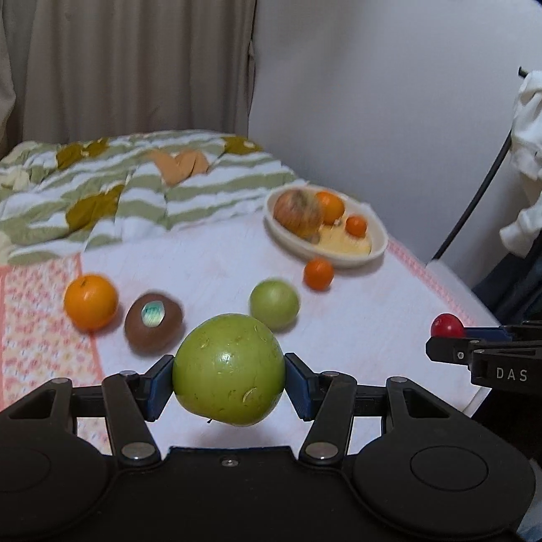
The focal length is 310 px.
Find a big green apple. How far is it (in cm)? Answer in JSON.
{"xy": [229, 369], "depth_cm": 12.1}
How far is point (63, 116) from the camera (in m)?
1.09
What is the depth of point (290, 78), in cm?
104.3
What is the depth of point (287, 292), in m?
0.31
